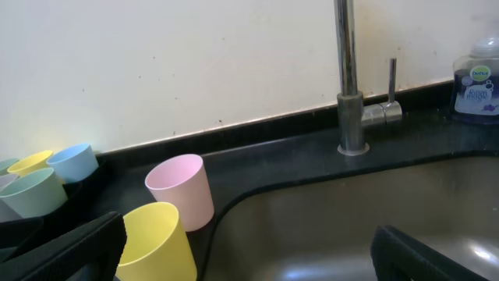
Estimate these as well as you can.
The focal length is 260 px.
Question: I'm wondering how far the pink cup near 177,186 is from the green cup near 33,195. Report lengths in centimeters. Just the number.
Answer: 26.2

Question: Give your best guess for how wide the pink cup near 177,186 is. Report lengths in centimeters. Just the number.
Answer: 6.4

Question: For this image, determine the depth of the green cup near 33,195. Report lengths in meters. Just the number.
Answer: 0.383

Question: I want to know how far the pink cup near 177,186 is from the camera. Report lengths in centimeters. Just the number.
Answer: 29.2

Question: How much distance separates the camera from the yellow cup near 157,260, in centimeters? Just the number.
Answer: 21.2

